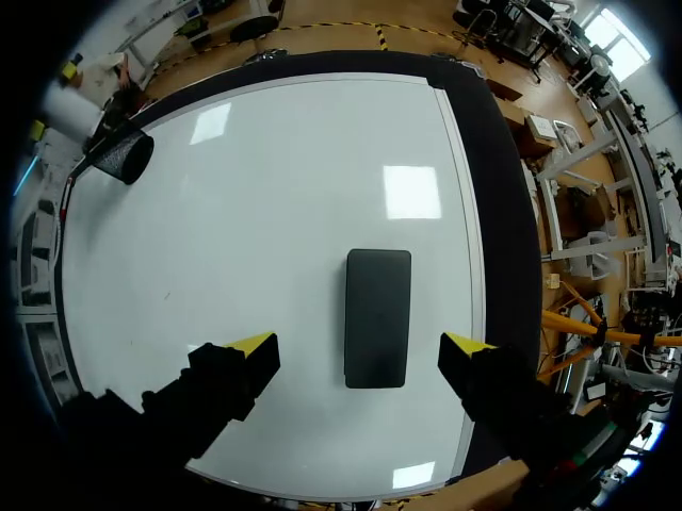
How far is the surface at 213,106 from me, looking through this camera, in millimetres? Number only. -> 211
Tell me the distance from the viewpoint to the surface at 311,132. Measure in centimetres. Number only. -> 21
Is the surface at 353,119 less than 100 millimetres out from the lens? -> no
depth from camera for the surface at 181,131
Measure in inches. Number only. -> 8
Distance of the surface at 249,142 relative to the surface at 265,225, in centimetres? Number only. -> 10
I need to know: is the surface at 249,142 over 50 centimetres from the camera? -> no
